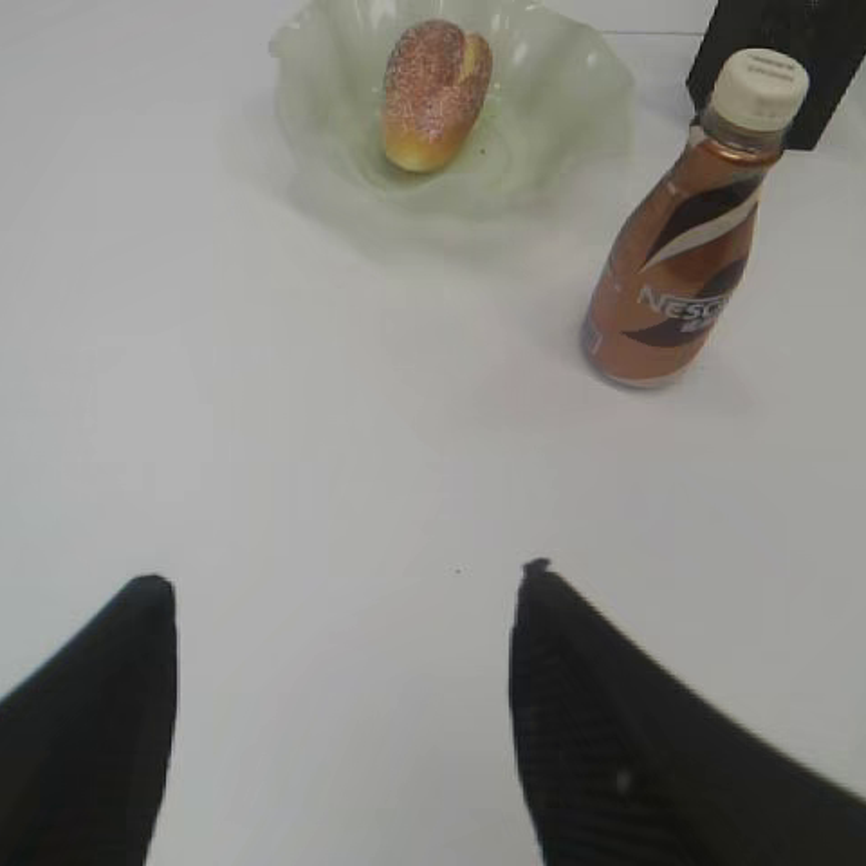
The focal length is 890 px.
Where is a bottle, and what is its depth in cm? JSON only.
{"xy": [679, 257], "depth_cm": 38.3}
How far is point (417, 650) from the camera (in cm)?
35.9
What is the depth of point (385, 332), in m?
0.46
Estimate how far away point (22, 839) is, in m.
0.06
